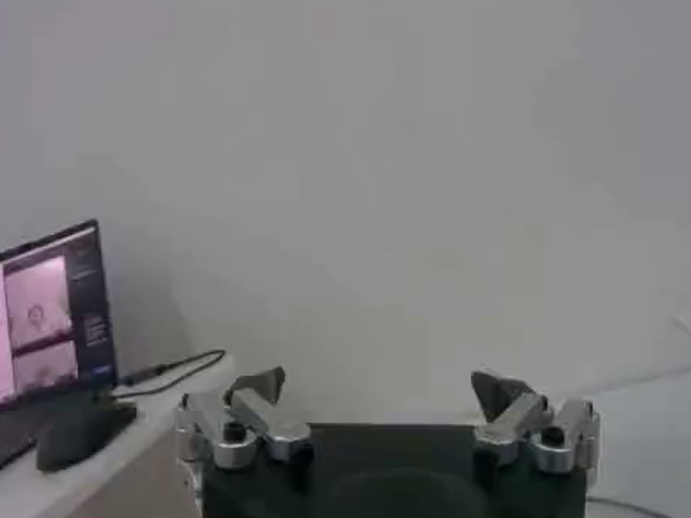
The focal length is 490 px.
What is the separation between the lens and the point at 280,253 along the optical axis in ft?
2.507

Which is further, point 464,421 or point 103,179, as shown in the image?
point 103,179

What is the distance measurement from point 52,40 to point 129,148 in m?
0.225

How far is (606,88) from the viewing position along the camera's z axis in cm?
60.1

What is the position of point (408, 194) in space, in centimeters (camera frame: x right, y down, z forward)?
(9.2, -9.3, 69.7)

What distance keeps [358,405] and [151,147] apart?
1.759 ft

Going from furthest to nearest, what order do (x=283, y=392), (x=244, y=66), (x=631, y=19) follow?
1. (x=283, y=392)
2. (x=244, y=66)
3. (x=631, y=19)

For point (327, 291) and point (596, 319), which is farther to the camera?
point (327, 291)

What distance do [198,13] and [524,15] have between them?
472 millimetres

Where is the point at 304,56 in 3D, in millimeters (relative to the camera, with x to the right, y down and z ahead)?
(-59, -294, 702)

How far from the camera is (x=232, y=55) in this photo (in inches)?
28.78

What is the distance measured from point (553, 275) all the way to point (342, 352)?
0.335m

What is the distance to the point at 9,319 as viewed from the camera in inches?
29.95

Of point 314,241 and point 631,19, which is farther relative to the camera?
point 314,241

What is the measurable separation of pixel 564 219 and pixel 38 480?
658 millimetres

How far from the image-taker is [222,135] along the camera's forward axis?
758 mm

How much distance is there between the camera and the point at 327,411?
0.791 metres

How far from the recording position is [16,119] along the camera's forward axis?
0.851m

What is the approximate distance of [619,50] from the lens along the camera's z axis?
0.588 metres

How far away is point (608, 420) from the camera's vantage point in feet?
1.943

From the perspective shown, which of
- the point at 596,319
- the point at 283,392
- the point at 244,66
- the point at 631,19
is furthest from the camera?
the point at 283,392

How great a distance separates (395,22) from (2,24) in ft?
2.219

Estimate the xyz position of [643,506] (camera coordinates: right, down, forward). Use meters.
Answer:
(0.279, 0.232, 0.442)
